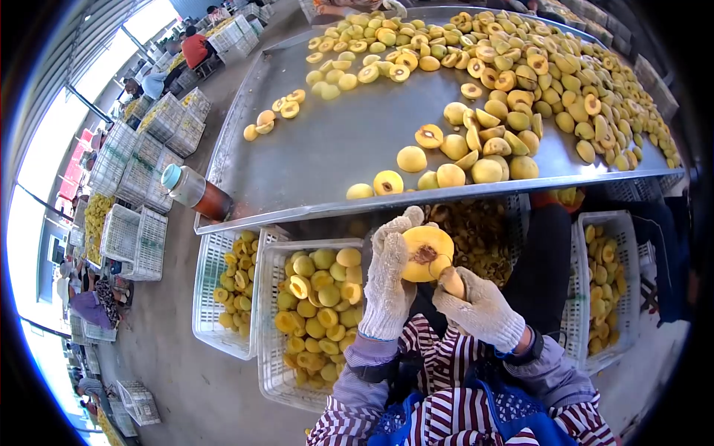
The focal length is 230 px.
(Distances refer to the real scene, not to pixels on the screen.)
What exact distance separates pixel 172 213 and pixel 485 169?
206.6cm

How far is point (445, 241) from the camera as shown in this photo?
26.0cm

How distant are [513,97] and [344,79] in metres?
0.538

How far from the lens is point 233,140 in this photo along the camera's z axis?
2.534ft

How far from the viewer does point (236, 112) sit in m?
0.794

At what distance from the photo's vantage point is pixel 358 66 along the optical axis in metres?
0.723

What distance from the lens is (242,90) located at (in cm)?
84.2

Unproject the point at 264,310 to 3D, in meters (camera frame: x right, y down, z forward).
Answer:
(-0.292, 0.292, 0.650)

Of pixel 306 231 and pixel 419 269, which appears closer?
pixel 419 269

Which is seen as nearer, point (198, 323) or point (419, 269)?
point (419, 269)

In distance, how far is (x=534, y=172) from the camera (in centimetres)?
40.1

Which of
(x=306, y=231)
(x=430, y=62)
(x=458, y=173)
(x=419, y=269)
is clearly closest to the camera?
(x=419, y=269)

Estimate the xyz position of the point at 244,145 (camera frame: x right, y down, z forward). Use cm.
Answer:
(-41.9, -27.5, 75.3)

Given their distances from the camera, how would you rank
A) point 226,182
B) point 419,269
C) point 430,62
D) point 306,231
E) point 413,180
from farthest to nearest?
point 306,231
point 226,182
point 430,62
point 413,180
point 419,269

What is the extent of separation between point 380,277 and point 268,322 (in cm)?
57.3

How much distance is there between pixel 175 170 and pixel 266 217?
281 mm

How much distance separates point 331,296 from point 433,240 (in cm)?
45.7

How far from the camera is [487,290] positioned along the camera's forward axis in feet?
0.750

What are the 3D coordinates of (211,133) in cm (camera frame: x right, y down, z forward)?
(-130.6, -77.4, 166.1)

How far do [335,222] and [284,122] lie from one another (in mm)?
489

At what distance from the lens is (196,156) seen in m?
1.612

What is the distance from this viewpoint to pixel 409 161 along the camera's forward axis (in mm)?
495

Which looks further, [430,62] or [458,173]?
[430,62]
